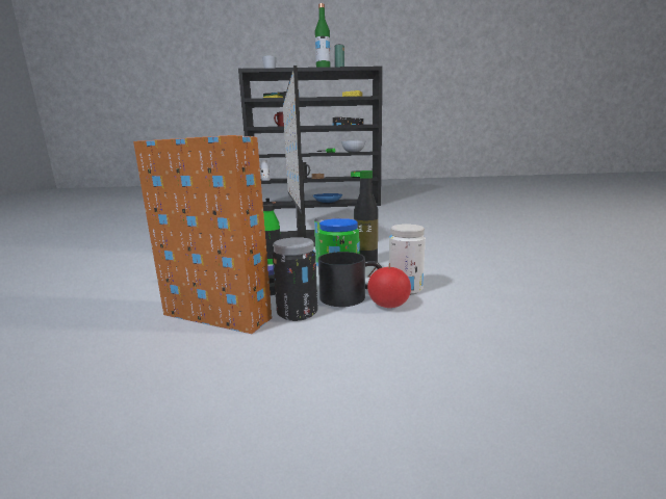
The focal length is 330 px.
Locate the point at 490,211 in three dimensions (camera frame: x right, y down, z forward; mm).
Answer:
(749, -180, 1580)

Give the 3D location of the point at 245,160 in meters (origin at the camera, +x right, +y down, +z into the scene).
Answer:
(-0.124, -0.125, 0.469)

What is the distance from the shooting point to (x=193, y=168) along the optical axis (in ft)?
1.578

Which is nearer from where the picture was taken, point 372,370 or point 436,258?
point 372,370

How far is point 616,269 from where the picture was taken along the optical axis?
0.760 meters

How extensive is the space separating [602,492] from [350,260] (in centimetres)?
47.3

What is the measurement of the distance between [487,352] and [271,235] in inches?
22.21

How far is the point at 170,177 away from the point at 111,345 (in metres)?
0.267

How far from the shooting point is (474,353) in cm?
45.3

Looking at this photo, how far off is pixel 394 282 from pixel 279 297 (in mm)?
195

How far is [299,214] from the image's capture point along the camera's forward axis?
1.072 meters

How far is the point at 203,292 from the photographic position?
537 millimetres

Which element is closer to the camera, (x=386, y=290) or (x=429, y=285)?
(x=386, y=290)

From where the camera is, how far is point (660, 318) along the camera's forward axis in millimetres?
534

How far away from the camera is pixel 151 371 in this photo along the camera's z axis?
432mm

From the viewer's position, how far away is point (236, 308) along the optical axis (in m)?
0.517

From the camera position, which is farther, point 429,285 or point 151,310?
point 429,285
